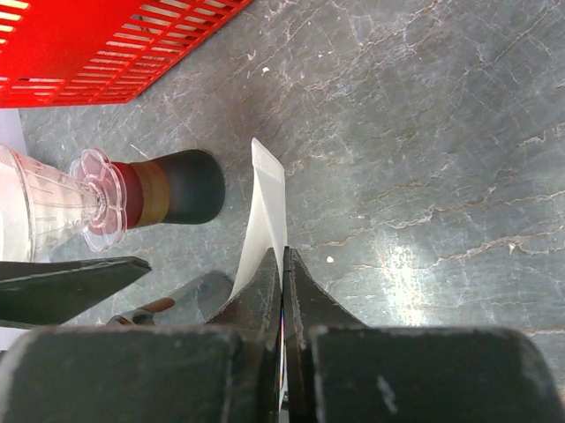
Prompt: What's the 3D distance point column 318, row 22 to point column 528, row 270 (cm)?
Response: Straight line: 27.3 cm.

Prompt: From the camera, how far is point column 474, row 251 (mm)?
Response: Its depth is about 297 mm.

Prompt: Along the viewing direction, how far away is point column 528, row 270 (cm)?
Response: 27.6 cm, roughly.

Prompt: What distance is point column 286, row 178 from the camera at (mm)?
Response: Roughly 393 mm.

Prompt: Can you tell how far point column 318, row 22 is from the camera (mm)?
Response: Around 348 mm.

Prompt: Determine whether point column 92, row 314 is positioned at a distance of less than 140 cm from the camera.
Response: Yes.

